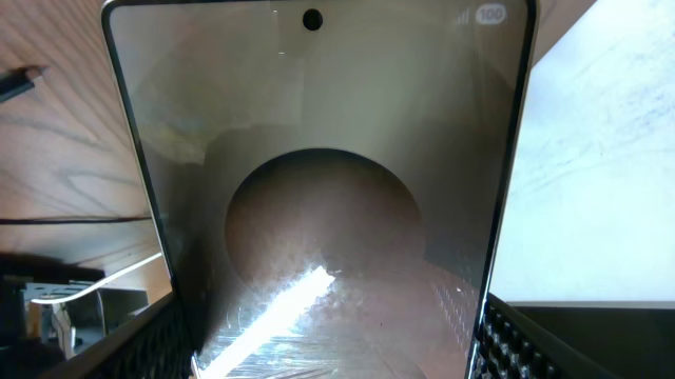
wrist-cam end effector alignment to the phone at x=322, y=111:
0.3 cm to the left, 5.6 cm up
